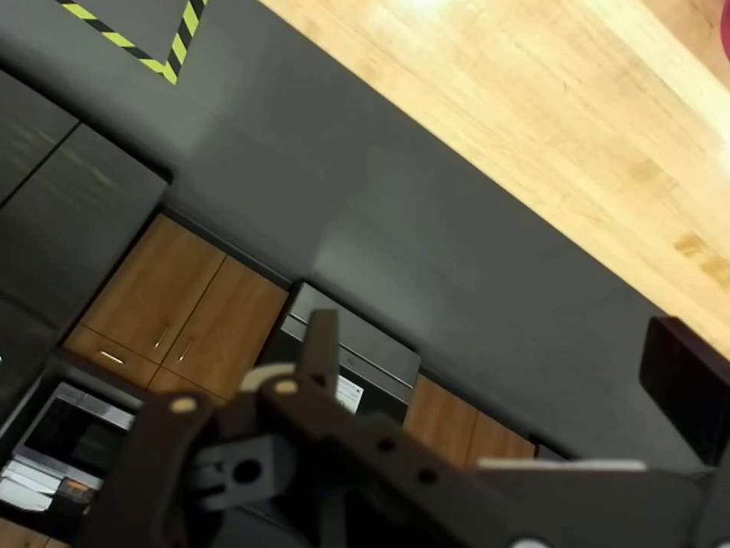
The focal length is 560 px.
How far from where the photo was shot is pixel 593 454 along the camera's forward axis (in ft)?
10.01

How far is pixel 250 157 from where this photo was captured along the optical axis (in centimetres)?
204.2

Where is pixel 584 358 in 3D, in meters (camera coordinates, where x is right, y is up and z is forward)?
(0.936, -0.359, 2.337)

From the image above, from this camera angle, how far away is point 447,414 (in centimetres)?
278.6

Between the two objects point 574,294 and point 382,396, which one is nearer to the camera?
point 574,294

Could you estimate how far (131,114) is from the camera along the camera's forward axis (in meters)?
2.08

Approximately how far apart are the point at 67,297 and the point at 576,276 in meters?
1.82

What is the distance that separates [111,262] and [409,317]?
1.24m

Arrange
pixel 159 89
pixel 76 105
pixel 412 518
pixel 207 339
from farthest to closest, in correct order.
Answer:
1. pixel 207 339
2. pixel 76 105
3. pixel 159 89
4. pixel 412 518

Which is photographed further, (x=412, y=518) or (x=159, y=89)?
(x=159, y=89)

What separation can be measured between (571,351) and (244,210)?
1487 mm

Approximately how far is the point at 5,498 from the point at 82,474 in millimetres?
231

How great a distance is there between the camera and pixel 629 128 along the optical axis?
0.45m

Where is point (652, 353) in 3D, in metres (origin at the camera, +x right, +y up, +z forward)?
(0.080, -0.022, 0.152)

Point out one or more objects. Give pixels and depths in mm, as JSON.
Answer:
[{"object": "shiny wooden table", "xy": [552, 151], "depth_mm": 494}]

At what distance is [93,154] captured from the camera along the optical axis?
222.3 centimetres

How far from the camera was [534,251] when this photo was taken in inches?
75.77

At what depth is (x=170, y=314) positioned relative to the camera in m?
2.37
